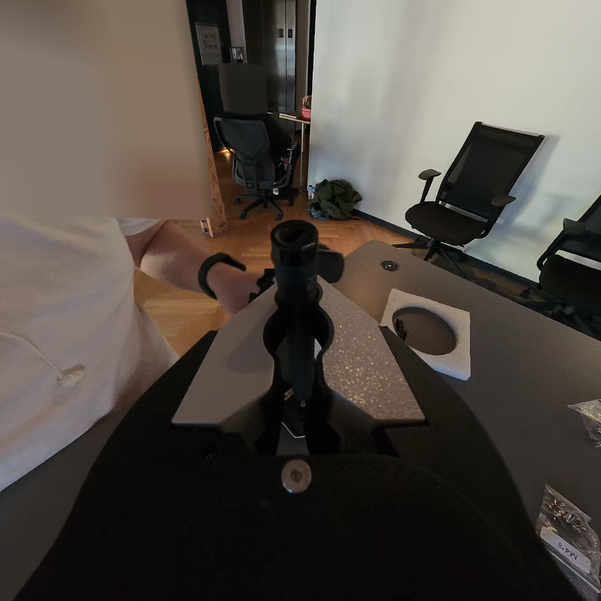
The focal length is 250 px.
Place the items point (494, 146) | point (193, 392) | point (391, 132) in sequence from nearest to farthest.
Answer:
point (193, 392) → point (494, 146) → point (391, 132)

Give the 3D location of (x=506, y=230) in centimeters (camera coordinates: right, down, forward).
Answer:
(165.1, -55.7, 201.7)

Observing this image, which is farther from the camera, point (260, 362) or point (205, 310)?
point (205, 310)

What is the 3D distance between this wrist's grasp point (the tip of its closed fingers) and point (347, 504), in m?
0.119

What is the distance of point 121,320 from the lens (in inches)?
10.91

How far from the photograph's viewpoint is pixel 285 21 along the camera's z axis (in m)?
4.179

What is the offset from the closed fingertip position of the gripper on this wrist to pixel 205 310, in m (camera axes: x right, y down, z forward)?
(-0.671, 0.081, 1.632)

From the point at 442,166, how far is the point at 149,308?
2553 mm

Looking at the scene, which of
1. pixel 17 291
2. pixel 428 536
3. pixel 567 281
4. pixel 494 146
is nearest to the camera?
pixel 428 536

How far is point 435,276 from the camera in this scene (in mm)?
457

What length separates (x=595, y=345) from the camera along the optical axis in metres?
0.357

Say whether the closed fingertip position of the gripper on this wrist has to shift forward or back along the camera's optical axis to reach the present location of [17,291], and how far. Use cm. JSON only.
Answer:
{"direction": "forward", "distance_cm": 3.8}

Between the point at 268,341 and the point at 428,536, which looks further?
the point at 268,341

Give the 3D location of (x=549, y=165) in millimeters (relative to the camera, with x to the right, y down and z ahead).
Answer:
(1656, -898, 1677)

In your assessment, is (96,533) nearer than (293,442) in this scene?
Yes

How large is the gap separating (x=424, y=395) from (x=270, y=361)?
0.046 metres

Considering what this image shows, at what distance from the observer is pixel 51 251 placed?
0.670 ft

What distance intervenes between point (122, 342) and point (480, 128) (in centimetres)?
247.1

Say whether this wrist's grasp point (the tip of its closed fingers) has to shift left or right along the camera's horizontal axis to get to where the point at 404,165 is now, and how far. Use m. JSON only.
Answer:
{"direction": "right", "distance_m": 0.942}

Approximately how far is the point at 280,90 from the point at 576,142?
487.0cm

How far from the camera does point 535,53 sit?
148.8 centimetres

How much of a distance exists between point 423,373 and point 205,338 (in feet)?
0.240

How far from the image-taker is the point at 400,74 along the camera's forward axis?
1.962 meters

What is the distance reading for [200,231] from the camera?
2.540 metres

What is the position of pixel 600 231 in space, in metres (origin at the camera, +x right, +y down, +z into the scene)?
(1.831, -0.423, 1.540)

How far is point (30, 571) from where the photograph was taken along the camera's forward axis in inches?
7.48

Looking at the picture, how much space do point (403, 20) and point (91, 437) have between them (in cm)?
278.8
